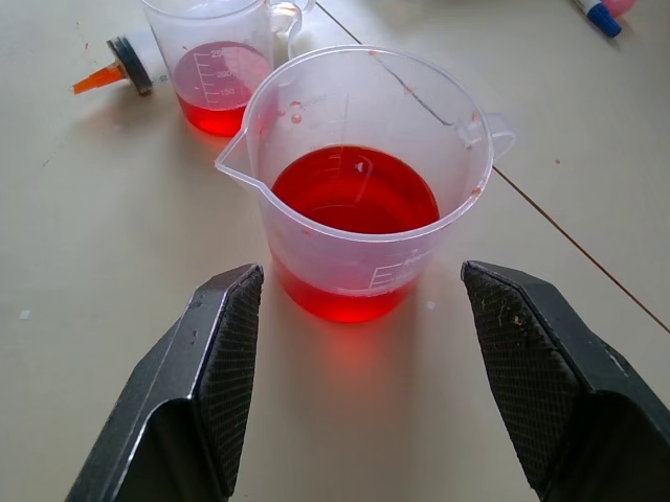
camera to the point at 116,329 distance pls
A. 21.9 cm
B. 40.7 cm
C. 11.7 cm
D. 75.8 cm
A. 21.9 cm
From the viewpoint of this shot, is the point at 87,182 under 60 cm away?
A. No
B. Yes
B. Yes
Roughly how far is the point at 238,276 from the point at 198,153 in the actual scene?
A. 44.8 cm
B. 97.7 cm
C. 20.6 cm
C. 20.6 cm
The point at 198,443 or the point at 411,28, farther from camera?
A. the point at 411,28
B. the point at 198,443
A. the point at 411,28
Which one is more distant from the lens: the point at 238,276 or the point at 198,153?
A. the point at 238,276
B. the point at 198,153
B. the point at 198,153
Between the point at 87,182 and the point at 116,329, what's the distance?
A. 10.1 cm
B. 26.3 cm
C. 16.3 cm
A. 10.1 cm
